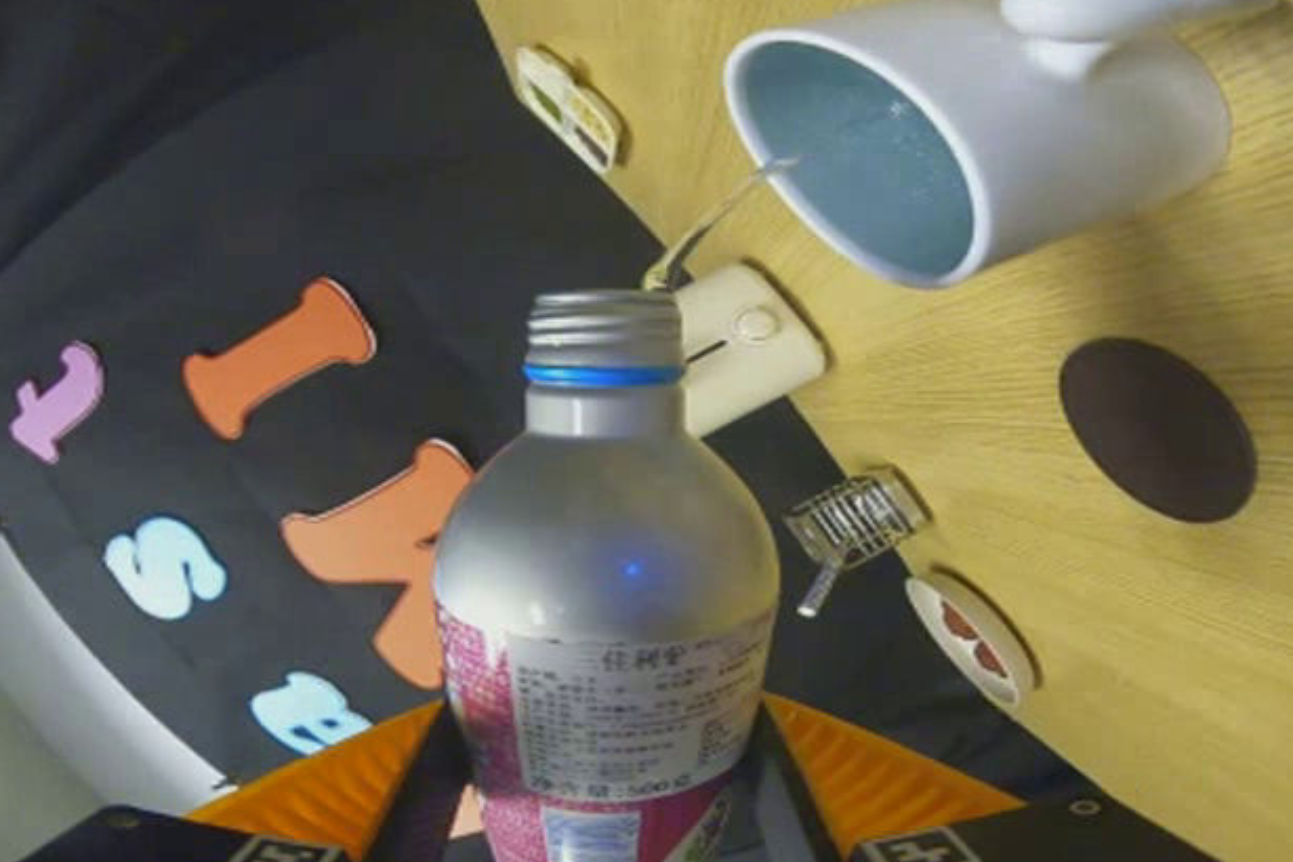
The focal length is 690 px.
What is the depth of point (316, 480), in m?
0.86
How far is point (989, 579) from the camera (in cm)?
47.8
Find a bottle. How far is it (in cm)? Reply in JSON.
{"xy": [606, 551], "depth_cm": 10.2}
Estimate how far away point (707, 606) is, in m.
0.10
